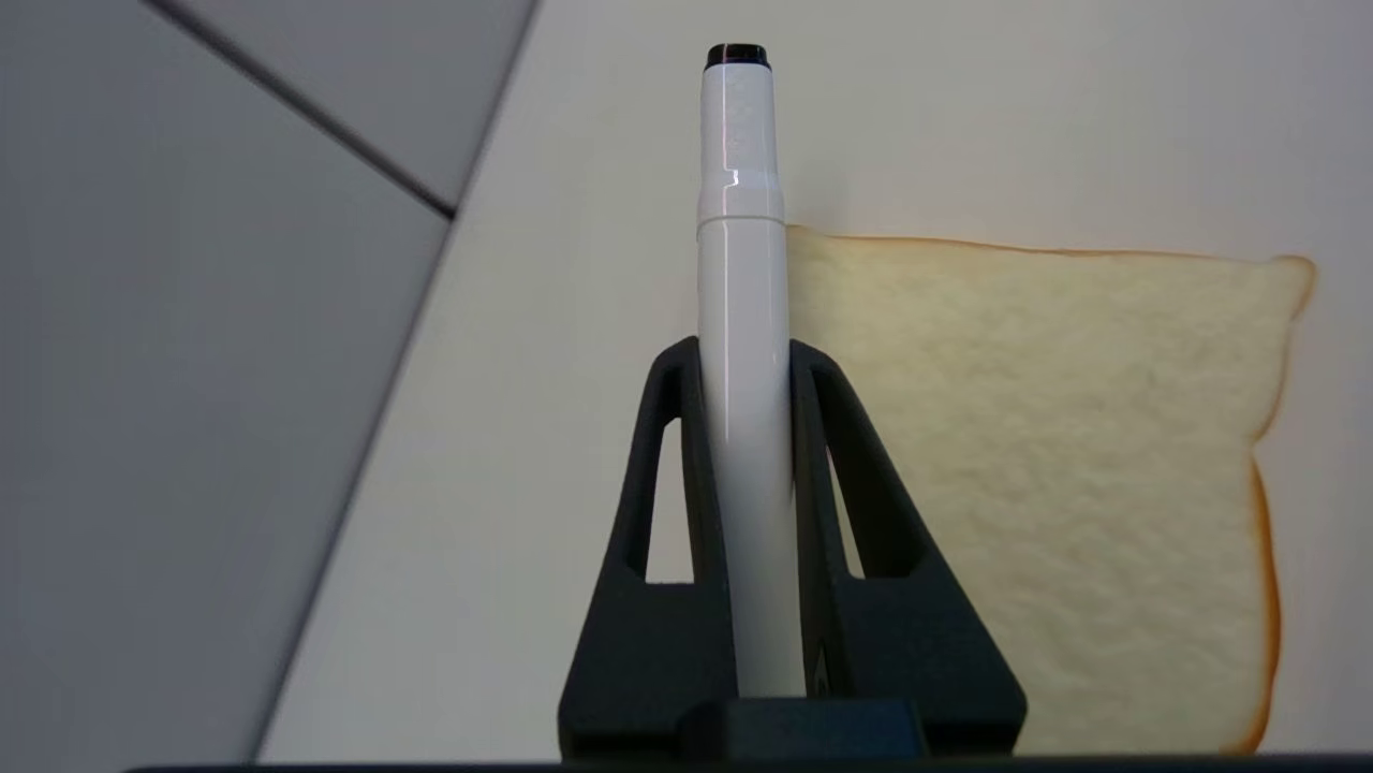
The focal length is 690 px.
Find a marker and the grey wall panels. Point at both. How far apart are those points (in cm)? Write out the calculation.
Marker: at (741, 376), depth ≈ 12.1 cm
Grey wall panels: at (162, 376), depth ≈ 17.1 cm
Difference across the image ≈ 14.1 cm
Depth difference = 17.1 - 12.1 = 5.0 cm
Distance = sqrt(difference across the image^2 + depth difference^2) = sqrt(14.1^2 + 5.0^2) = 15.0 cm
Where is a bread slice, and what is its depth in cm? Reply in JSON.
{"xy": [1051, 484], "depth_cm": 14.0}
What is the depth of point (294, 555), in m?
0.21
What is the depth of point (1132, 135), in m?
0.17
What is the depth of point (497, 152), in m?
0.24
